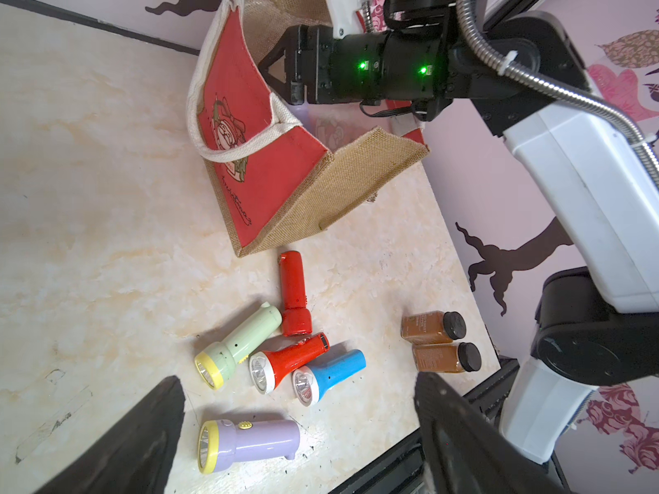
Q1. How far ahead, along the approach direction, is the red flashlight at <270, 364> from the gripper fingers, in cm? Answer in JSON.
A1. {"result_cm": 18.2}

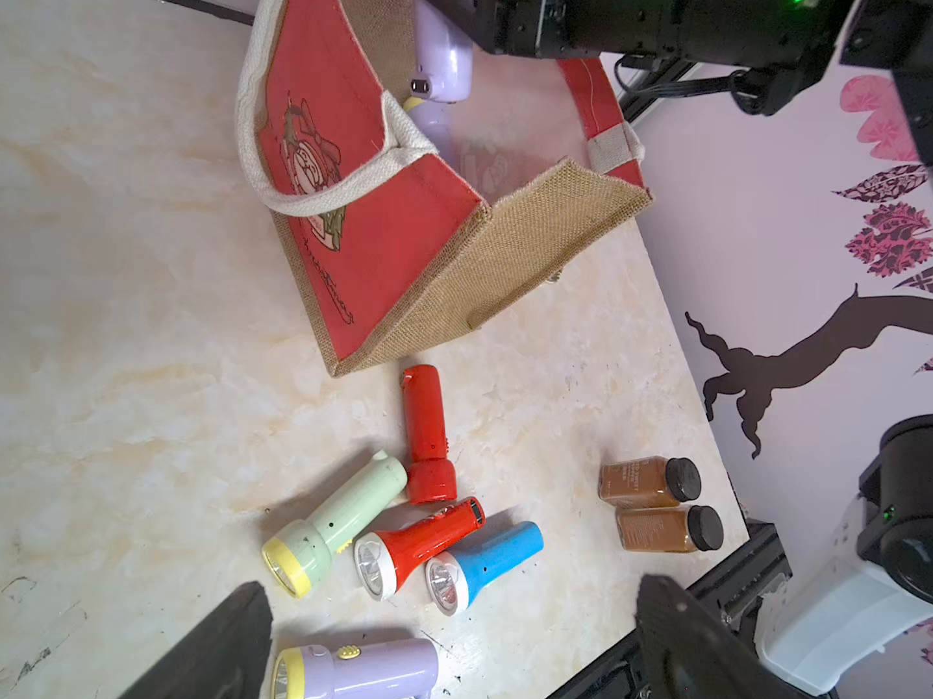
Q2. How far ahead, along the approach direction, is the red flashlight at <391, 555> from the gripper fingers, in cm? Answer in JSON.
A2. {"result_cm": 17.6}

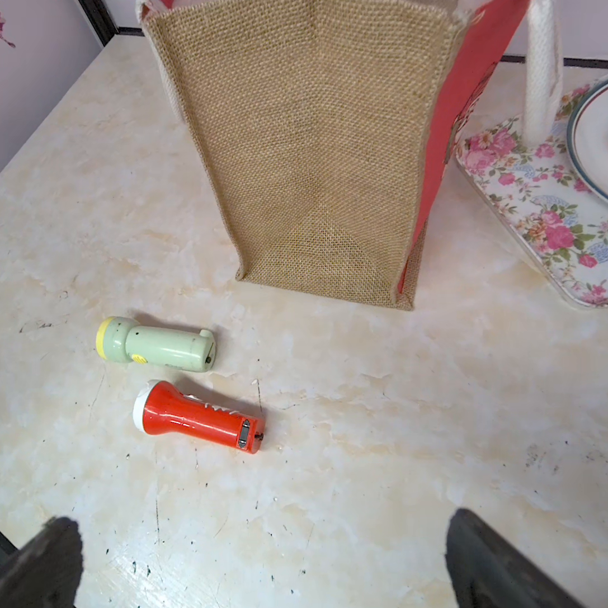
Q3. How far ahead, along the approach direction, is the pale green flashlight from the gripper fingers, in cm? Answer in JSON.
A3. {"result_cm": 27.4}

